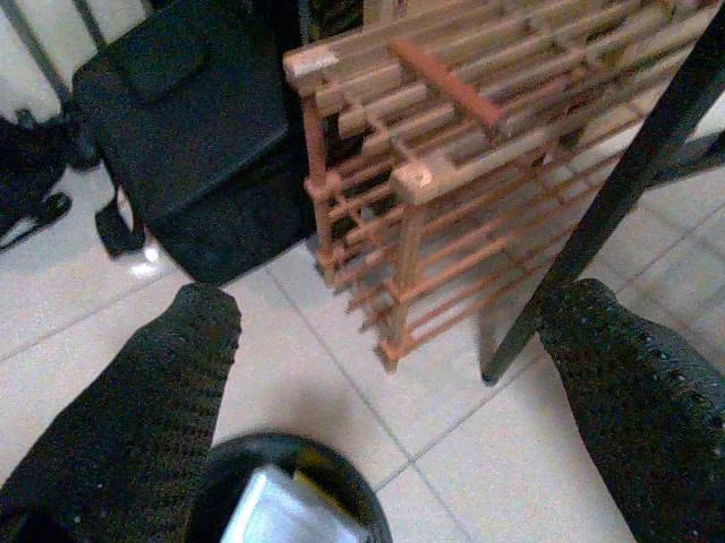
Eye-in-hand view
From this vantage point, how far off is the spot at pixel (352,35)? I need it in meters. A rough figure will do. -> ~0.45 m
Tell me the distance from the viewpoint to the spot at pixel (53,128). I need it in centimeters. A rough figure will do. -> ~95 cm
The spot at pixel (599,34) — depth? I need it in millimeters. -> ~492 mm
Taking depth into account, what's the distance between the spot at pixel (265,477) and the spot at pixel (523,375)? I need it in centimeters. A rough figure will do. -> ~44 cm
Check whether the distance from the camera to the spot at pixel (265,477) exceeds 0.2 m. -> yes
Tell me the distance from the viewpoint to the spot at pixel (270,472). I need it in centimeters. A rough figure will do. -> ~50 cm
